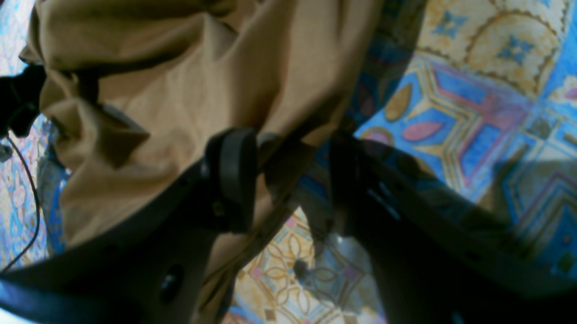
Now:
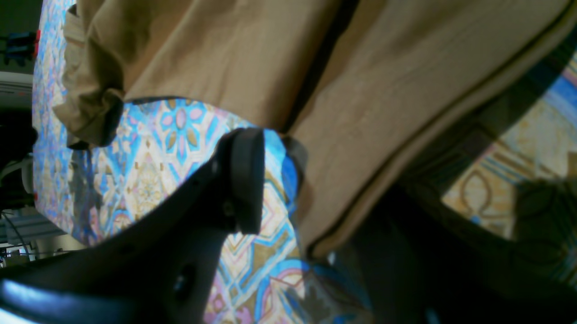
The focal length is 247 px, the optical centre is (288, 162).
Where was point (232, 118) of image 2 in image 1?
hidden
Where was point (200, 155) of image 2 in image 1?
hidden
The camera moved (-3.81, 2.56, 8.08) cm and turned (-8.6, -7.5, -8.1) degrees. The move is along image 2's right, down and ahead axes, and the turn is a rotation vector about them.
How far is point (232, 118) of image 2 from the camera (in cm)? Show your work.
In image 1: hidden, so can't triangulate
Estimated depth ≈ 15.5 cm
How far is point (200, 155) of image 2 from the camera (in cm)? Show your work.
In image 1: hidden, so can't triangulate
Estimated depth ≈ 19.2 cm
